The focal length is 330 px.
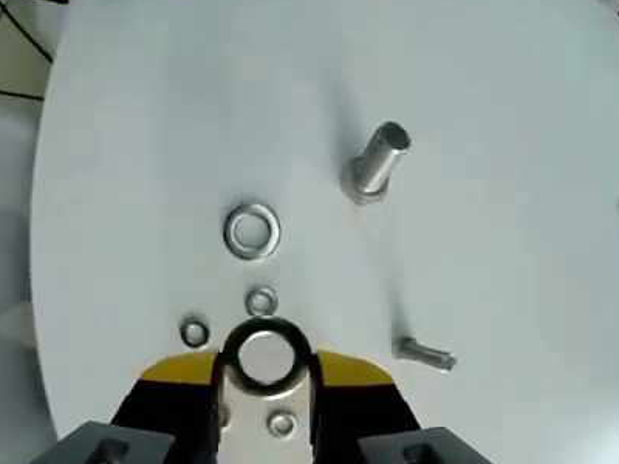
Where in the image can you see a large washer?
[266, 356]

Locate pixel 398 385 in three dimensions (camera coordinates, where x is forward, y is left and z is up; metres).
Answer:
(0.191, -0.060, -0.099)

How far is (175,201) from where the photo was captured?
0.201 metres

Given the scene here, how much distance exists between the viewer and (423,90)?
241mm

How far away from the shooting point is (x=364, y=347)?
0.194 m

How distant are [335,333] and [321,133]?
0.435ft

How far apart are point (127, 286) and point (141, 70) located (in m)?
0.176

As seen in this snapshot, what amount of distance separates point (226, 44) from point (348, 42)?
103 millimetres

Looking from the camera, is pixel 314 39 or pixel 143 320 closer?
pixel 143 320

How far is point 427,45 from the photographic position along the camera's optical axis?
0.834 ft

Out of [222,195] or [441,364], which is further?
[222,195]

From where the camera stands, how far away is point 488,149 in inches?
9.26

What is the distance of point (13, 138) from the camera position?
0.185 metres

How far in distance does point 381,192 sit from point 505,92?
0.612 feet

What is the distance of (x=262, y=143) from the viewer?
0.216m

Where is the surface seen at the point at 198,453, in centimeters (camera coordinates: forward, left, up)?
(5.9, 2.2, -5.1)

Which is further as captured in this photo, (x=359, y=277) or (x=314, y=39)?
(x=314, y=39)

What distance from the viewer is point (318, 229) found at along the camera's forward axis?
0.207m
